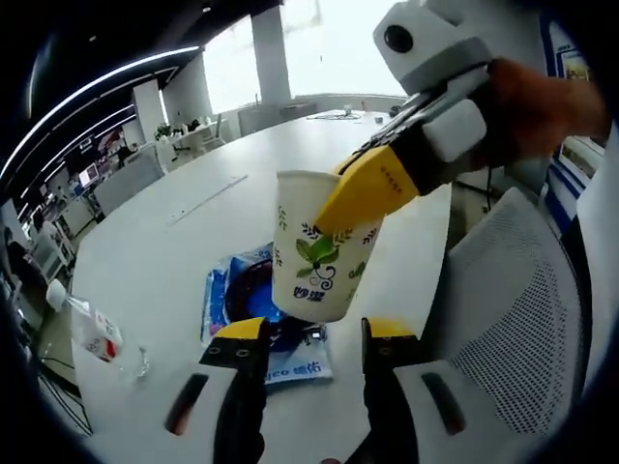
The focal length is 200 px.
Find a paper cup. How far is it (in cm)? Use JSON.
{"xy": [319, 268], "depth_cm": 10.3}
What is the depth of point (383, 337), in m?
0.08
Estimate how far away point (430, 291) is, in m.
0.23
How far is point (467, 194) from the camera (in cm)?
174.6
